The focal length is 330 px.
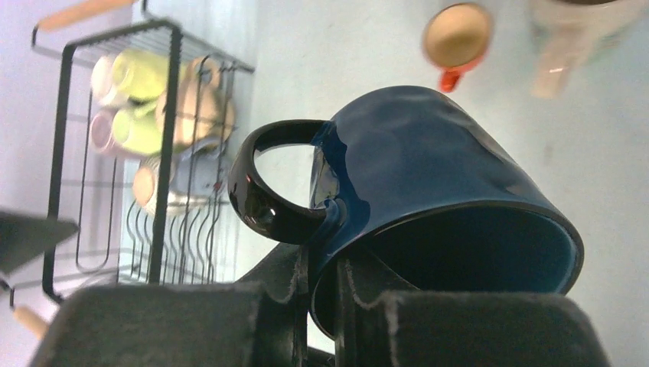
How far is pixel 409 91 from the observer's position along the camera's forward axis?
0.14 meters

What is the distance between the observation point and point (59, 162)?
0.56 m

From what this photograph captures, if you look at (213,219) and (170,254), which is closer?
(213,219)

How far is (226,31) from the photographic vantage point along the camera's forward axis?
572 mm

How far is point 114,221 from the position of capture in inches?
28.91

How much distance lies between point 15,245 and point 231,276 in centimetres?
29.7

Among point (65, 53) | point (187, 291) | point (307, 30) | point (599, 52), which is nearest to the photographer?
point (187, 291)

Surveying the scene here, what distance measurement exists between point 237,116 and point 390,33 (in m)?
0.28

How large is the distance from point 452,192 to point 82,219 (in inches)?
34.22

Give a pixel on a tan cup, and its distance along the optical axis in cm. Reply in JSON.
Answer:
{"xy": [203, 110], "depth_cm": 46.0}

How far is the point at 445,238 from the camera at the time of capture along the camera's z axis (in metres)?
0.16

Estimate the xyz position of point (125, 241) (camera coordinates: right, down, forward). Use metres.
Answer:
(-0.436, 0.125, 0.708)

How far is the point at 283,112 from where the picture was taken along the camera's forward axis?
19.74 inches

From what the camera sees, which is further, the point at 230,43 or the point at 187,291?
the point at 230,43

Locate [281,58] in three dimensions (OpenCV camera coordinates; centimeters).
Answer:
(-7.1, -19.3, 50.8)

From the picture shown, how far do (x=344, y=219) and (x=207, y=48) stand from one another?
595 mm

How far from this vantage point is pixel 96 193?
754 millimetres

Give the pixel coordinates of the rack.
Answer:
[165, 92]

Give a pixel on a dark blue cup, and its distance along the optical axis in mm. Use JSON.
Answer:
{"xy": [428, 168], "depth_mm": 104}

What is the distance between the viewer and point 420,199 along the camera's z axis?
0.310 ft
